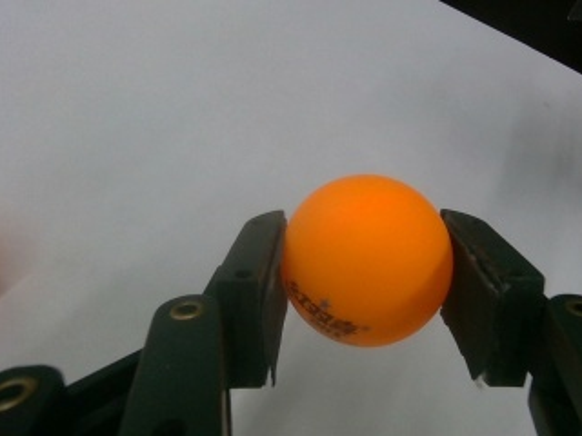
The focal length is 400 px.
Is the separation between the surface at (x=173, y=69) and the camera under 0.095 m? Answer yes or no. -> no
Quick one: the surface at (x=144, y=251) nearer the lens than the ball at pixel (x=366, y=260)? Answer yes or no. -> no
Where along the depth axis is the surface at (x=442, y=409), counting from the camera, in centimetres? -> 14.6 cm
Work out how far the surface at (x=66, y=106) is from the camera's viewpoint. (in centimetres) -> 19.7 cm
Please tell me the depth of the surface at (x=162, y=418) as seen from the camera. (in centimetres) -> 4.8 cm
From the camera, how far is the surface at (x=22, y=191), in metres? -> 0.167 m
